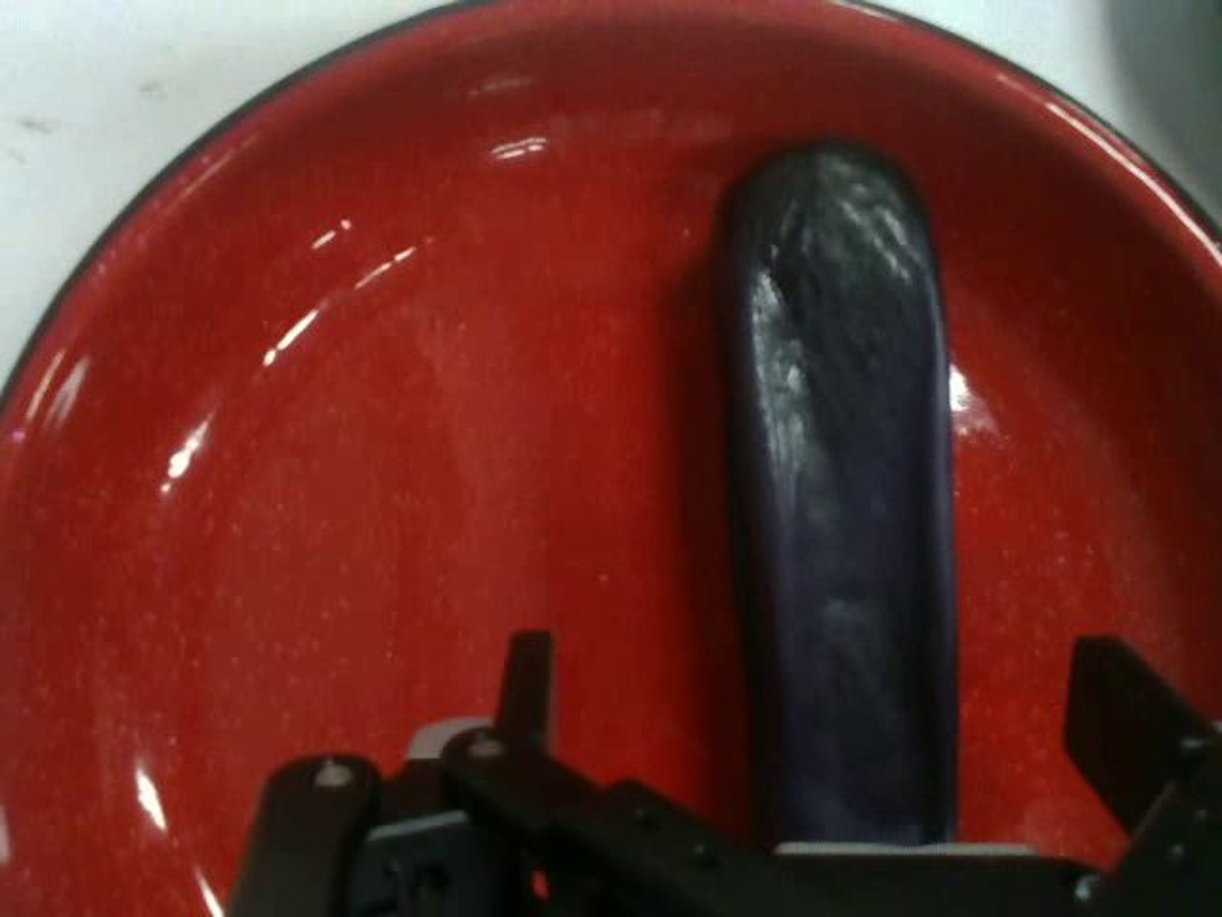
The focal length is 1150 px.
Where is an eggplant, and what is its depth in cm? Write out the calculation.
Pixel: (841, 518)
Endpoints: (732, 501), (949, 489)
Apparent size = √((949 − 732)² + (501 − 489)²) = 217 px
True size ≈ 3.7 cm
Depth = focal length × true size / apparent size = 1150 × 3.7 / 217 = 19.6 cm
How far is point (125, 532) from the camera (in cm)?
22.3
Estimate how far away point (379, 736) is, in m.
0.224
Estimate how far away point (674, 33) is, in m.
0.211
